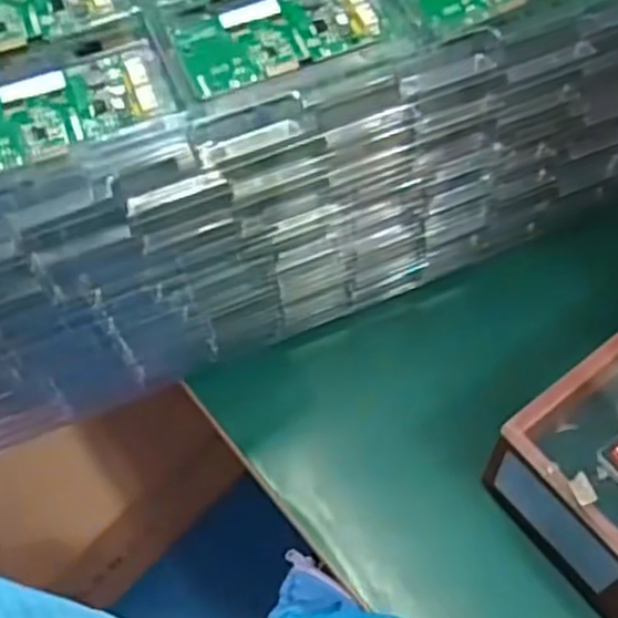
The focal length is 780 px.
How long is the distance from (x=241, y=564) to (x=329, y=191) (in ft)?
2.792

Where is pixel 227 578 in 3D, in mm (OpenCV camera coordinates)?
(-122, 402, 1143)

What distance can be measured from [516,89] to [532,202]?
121mm

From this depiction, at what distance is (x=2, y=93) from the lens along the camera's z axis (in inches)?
15.50

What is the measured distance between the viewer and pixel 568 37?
0.405 metres

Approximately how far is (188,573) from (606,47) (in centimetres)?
96.8

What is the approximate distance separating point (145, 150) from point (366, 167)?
11.4cm

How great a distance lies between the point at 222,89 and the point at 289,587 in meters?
0.417

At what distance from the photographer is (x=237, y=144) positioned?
0.382 metres

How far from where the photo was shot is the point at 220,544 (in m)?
1.154

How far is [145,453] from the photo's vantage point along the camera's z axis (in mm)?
1004

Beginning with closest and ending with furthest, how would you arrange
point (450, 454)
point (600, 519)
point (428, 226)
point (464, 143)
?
point (600, 519) < point (464, 143) < point (428, 226) < point (450, 454)

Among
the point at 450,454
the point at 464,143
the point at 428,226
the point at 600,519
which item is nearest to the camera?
the point at 600,519

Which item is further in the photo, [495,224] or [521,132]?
[495,224]

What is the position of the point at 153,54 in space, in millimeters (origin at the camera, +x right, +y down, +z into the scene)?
(-73, -120, 401)

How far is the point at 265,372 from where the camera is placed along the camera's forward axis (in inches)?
24.50

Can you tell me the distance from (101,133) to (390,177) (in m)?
0.150

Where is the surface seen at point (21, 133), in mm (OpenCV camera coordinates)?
(-130, -78, 384)

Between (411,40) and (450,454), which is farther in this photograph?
(450,454)

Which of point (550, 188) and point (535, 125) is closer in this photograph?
point (535, 125)

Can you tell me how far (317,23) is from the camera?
0.406 m

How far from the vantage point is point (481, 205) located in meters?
0.503

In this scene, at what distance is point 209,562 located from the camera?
3.780 ft
